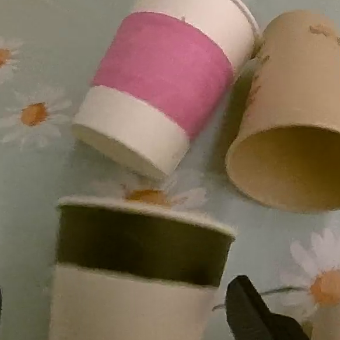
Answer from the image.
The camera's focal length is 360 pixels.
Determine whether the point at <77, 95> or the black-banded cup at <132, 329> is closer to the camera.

The black-banded cup at <132, 329>

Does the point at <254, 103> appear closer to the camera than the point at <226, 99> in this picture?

Yes

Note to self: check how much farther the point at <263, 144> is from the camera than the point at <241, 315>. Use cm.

Around 6.9cm

